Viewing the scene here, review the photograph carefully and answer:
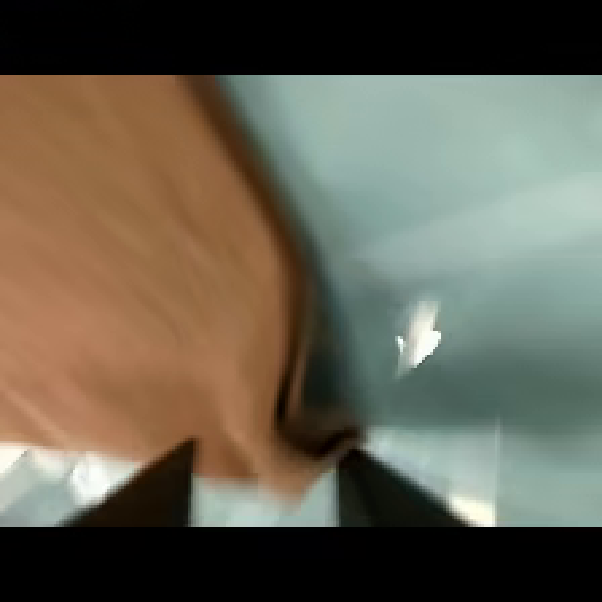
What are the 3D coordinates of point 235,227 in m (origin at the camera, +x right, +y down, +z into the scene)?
(-0.007, -0.027, 0.157)

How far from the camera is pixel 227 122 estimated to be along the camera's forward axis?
0.143 m

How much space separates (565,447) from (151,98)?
12.6cm

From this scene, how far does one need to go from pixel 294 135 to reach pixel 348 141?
0.017 metres

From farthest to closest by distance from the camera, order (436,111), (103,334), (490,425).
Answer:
(103,334) → (490,425) → (436,111)

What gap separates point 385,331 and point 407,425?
0.029m

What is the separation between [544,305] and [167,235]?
9.9 cm

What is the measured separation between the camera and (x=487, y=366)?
13.9 centimetres

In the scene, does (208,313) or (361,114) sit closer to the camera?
(361,114)

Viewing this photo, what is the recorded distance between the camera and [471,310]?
13.2cm

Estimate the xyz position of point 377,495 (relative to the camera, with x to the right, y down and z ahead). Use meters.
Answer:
(0.028, 0.039, 0.149)

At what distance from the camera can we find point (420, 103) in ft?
0.360

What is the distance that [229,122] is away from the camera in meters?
0.143

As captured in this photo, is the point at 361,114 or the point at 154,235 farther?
the point at 154,235

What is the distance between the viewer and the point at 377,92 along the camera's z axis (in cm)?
11.2

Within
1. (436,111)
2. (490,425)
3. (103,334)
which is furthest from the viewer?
(103,334)

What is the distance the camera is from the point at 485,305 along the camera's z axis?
0.424 feet

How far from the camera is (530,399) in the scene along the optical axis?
13.9 centimetres

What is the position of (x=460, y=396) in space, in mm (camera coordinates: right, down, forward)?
(48, 15, 149)

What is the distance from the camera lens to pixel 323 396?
18.7 centimetres

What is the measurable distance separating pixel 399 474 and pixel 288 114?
0.094m

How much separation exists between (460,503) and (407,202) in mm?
94

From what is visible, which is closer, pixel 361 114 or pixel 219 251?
pixel 361 114
